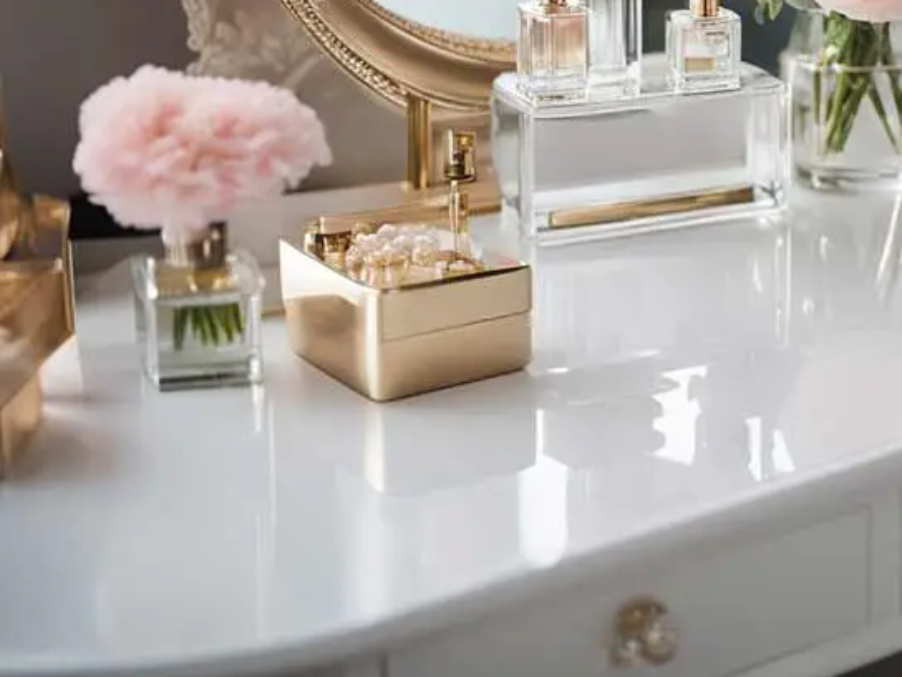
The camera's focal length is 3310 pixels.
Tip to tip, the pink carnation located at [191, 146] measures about 0.12 metres.
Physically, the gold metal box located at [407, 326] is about 0.12 metres in length.
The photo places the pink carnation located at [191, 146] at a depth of 1.56 metres.
